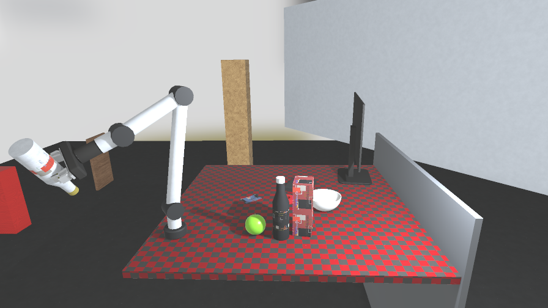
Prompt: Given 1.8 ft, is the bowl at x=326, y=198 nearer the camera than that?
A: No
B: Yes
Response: A: No

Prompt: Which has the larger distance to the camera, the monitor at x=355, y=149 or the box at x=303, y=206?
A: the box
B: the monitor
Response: B: the monitor

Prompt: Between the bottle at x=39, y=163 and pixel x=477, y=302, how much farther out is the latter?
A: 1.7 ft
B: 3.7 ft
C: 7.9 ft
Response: B: 3.7 ft

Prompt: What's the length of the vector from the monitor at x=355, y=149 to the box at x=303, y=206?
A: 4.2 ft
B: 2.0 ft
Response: B: 2.0 ft

